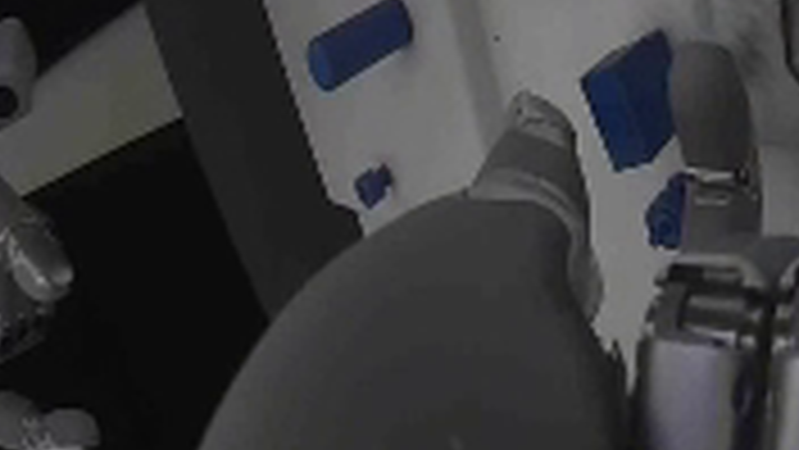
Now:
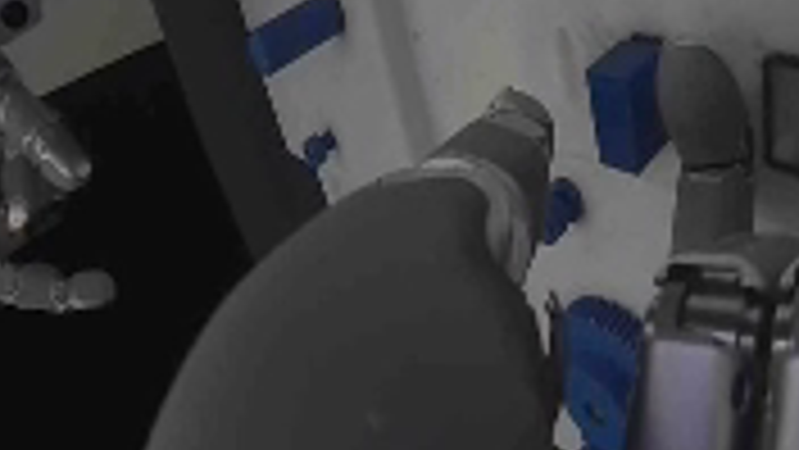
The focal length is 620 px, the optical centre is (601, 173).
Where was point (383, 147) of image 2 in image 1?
[450, 164]
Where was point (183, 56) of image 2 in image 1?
[200, 130]
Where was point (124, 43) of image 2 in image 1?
[122, 132]
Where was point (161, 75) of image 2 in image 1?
[169, 161]
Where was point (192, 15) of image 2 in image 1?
[214, 74]
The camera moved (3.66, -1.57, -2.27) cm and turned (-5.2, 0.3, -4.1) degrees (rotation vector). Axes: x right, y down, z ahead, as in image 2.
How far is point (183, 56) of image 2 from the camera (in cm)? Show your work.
Match in image 1: (200, 130)
Lens distortion: too large to triangulate
Estimated depth ≈ 46.5 cm
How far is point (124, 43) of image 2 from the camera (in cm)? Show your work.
Match in image 1: (122, 132)
Lens distortion: too large to triangulate
Estimated depth ≈ 113.2 cm
